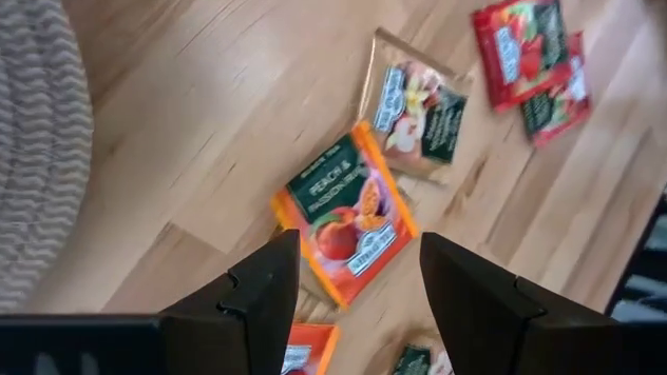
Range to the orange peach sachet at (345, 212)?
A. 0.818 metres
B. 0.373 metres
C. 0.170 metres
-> C. 0.170 metres
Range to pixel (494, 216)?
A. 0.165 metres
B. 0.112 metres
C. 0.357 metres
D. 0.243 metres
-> D. 0.243 metres
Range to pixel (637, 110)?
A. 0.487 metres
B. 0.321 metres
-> B. 0.321 metres
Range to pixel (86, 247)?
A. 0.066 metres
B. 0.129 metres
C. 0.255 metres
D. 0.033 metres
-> B. 0.129 metres
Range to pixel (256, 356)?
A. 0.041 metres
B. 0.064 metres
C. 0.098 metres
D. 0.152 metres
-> B. 0.064 metres
